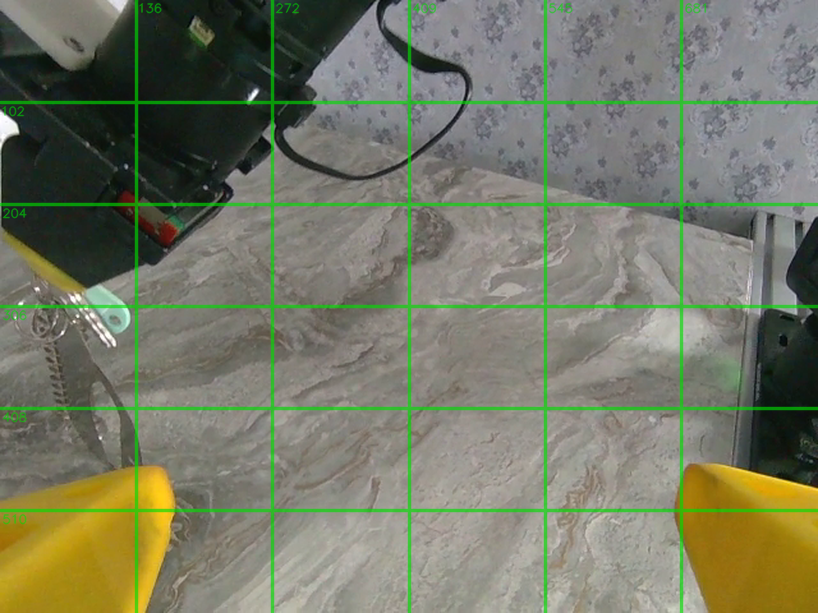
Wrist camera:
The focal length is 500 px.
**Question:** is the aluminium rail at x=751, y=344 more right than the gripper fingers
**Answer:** yes

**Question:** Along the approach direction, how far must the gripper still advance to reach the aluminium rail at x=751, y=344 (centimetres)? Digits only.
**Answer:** 30.5

